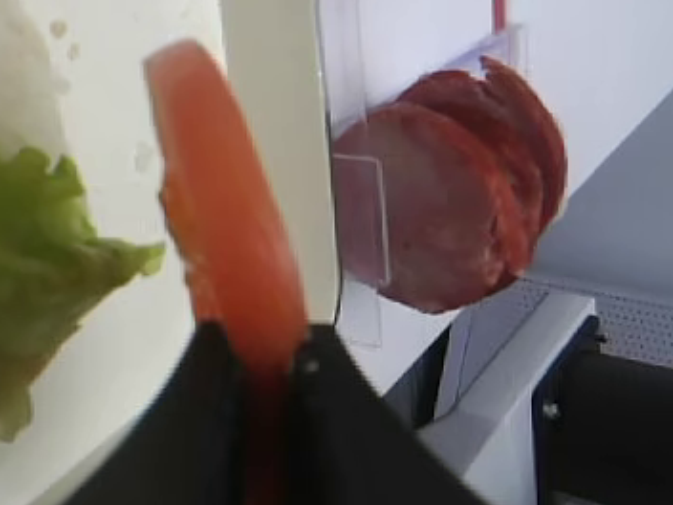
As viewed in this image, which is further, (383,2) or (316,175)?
(383,2)

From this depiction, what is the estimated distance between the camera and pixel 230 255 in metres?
0.11

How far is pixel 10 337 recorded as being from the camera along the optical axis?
6.23 inches

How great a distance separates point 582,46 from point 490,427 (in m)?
0.21

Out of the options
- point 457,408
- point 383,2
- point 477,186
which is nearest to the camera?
point 477,186

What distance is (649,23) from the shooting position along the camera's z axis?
1.973 feet

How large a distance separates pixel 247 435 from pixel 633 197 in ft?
5.33

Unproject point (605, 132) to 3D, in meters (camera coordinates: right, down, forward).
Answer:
(0.156, -0.071, 0.560)

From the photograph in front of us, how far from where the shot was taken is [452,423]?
0.42m

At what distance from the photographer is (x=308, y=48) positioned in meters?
0.24

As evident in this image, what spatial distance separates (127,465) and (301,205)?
176 millimetres

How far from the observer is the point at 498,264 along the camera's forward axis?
27.0cm

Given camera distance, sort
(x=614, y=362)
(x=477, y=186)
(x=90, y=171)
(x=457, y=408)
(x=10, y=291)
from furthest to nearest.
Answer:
(x=614, y=362) > (x=457, y=408) > (x=477, y=186) > (x=90, y=171) > (x=10, y=291)

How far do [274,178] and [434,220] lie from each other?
0.156 ft

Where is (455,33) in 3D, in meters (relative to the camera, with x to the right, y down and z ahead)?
(0.047, -0.086, 0.366)

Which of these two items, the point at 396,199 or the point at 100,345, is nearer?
the point at 100,345

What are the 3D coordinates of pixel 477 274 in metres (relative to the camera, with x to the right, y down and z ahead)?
(0.040, 0.006, 0.271)

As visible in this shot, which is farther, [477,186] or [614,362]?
[614,362]

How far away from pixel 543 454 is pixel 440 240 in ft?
0.68

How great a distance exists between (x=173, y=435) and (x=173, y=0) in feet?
0.51

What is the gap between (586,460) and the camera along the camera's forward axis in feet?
1.44

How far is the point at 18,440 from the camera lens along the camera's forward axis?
201mm

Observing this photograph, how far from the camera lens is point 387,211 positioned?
0.881ft
